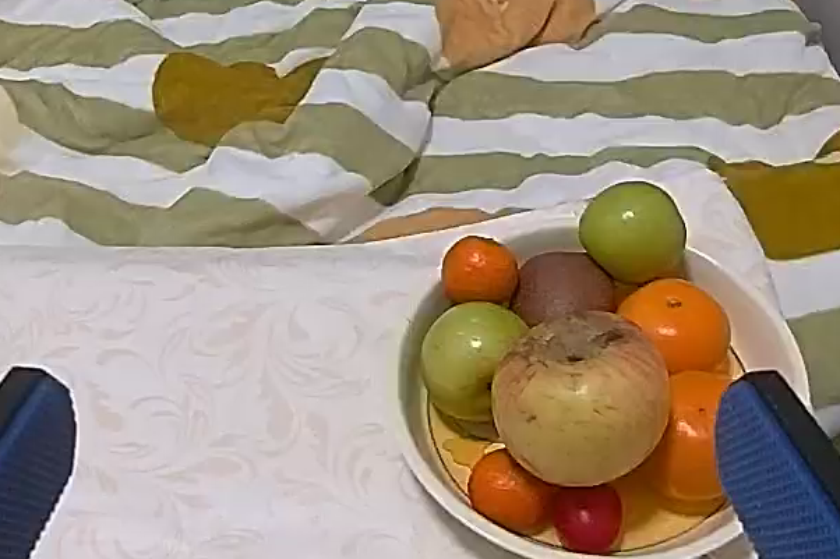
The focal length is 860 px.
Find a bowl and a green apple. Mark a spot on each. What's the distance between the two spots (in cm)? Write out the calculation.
Bowl: at (437, 453), depth: about 37.5 cm
Green apple: at (631, 227), depth: about 40.4 cm
Gap across the image: about 13.9 cm
Depth gap = 40.4 - 37.5 = 2.9 cm
Distance = sqrt(gap across the image^2 + depth gap^2) = sqrt(13.9^2 + 2.9^2) = 14.2 cm
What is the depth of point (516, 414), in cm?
31.1
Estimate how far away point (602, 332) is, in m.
0.33
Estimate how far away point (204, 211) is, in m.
0.71
